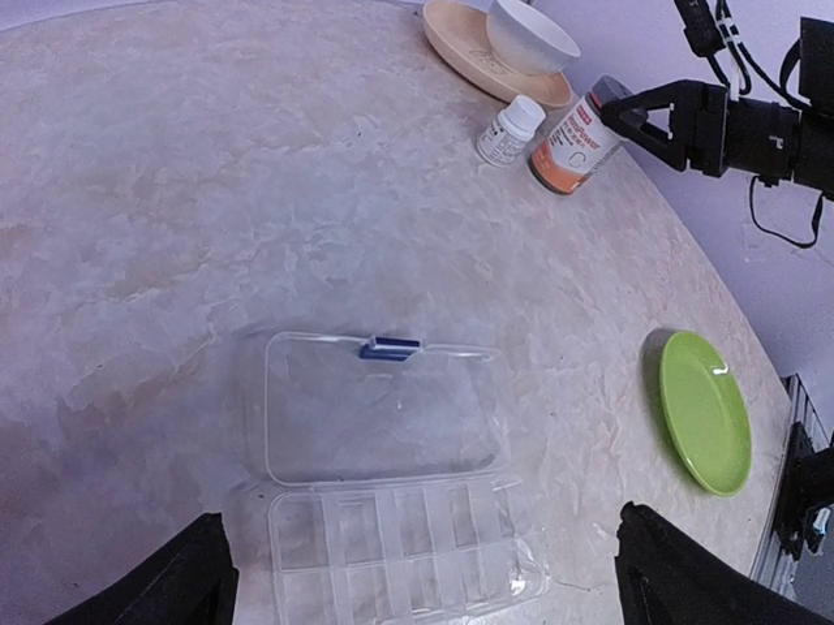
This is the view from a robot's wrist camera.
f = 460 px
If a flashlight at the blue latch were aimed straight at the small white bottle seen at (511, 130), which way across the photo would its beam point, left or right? right
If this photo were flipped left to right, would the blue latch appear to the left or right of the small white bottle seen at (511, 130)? right
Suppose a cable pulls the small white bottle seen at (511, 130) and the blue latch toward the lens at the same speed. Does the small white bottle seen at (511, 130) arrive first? no
